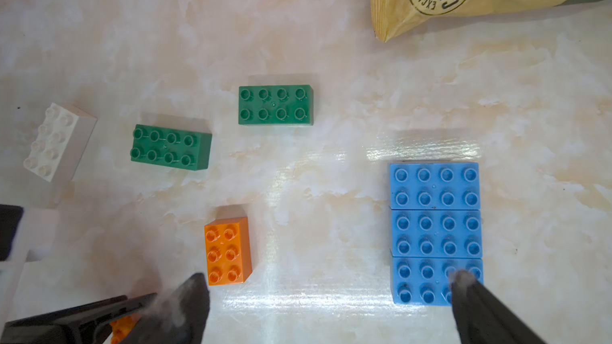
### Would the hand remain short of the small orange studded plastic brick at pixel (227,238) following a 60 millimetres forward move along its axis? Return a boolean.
True

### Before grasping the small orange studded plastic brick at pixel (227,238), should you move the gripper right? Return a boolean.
False

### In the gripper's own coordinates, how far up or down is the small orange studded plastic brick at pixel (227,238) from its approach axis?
Down by 86 millimetres

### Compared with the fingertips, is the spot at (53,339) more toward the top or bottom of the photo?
Bottom

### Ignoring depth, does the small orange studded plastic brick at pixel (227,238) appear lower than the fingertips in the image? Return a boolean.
False

